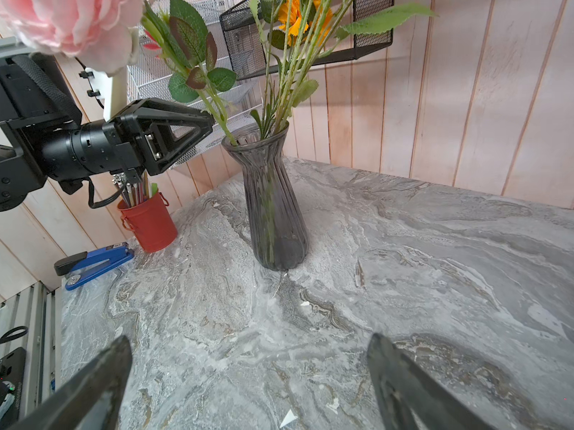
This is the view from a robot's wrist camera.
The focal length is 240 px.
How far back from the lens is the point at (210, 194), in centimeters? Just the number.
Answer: 70.9
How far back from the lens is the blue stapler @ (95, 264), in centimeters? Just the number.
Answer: 48.9
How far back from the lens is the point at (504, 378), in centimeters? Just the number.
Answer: 26.9
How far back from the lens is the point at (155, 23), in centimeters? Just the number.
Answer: 19.4
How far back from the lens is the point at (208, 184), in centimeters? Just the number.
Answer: 77.5
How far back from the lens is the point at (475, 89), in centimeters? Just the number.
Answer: 44.4
